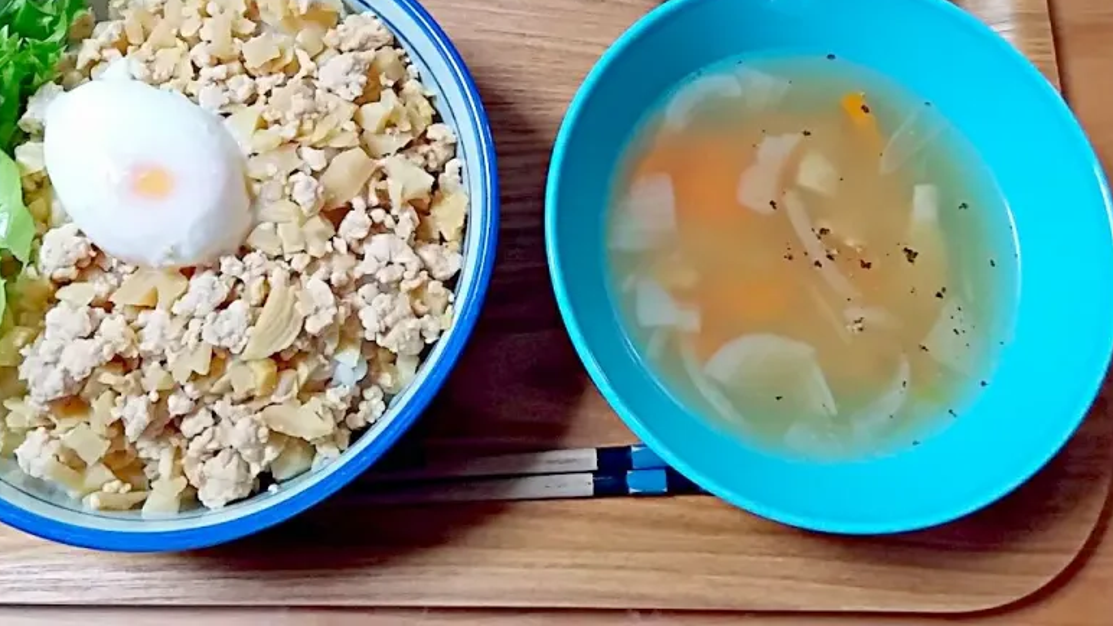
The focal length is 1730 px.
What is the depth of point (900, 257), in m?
0.498
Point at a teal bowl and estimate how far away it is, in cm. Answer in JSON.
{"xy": [982, 117], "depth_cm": 49.9}
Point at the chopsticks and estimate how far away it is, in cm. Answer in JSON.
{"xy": [528, 478], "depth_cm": 47.6}
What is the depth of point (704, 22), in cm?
49.2
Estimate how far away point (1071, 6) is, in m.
0.546
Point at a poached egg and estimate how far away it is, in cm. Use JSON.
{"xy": [147, 173], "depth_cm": 44.8}
